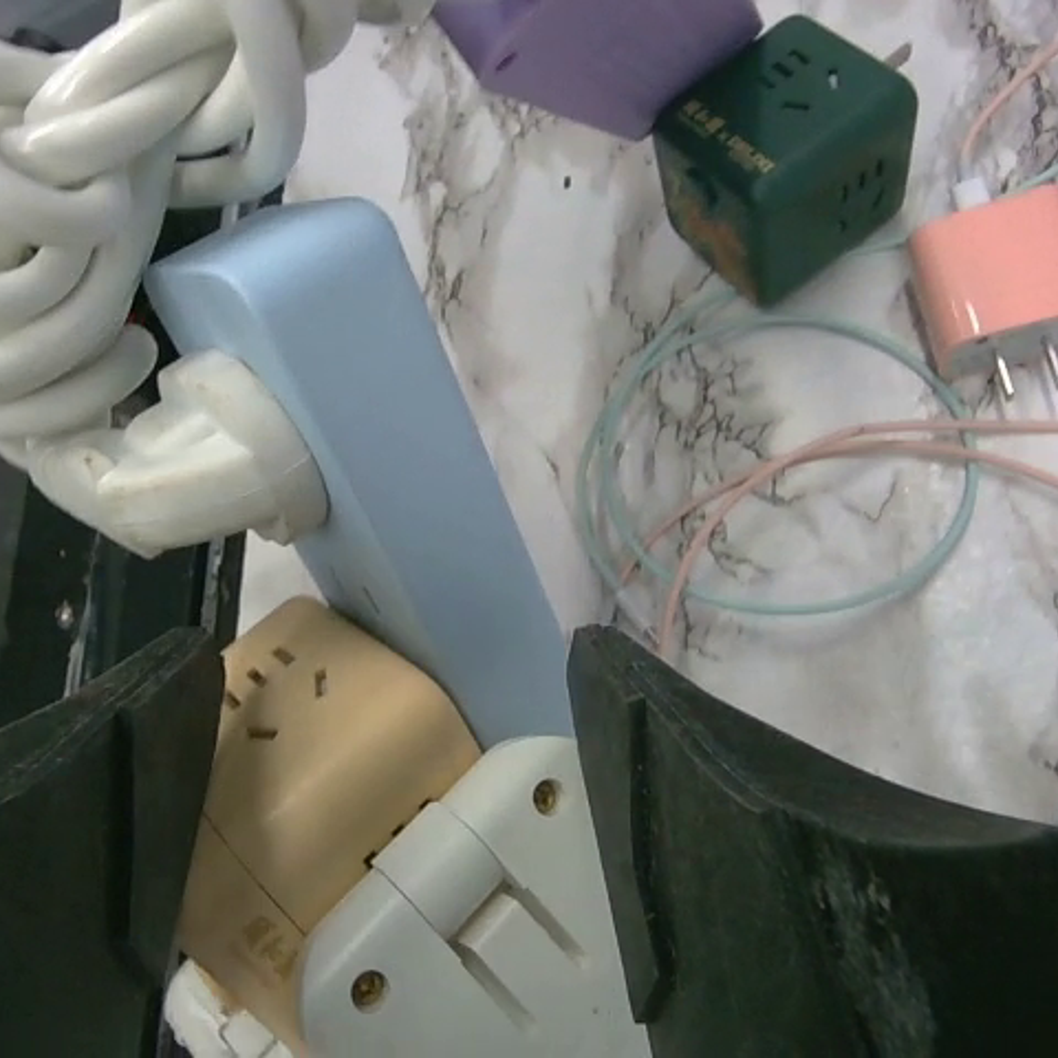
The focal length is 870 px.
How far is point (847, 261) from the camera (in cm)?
29.4
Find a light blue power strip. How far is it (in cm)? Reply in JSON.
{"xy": [303, 292], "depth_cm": 11.3}
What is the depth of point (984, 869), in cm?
4.3
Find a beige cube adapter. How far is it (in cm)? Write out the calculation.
Pixel: (342, 739)
Opposite edges: (199, 963), (385, 648)
Size in pixels = √((385 - 199)² + (963 - 648)²) = 366 px
Real size ≈ 5.5 cm
Depth = focal length × real size / size in pixels = 870 × 5.5 / 366 = 13.1 cm
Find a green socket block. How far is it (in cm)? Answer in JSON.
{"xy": [787, 148], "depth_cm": 25.0}
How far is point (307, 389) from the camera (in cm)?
11.5
